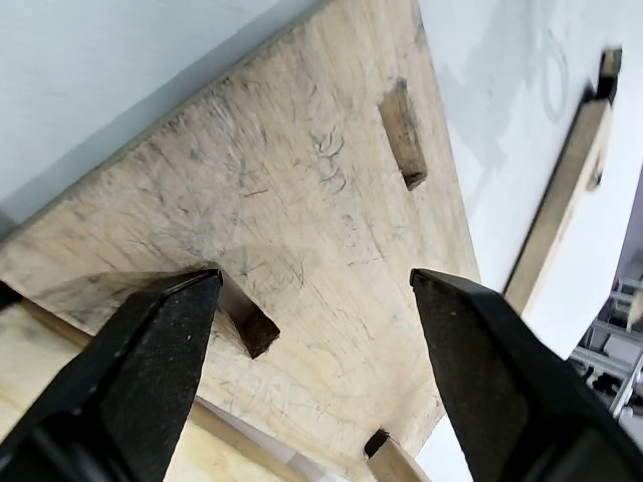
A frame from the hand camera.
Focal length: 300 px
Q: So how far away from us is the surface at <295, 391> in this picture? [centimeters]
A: 13.1 centimeters.
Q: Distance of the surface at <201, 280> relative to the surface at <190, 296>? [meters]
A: 0.005 meters.
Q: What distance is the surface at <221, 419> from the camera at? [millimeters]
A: 124 millimeters.
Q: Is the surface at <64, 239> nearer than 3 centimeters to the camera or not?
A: No.
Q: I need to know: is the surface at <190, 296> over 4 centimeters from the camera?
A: Yes.
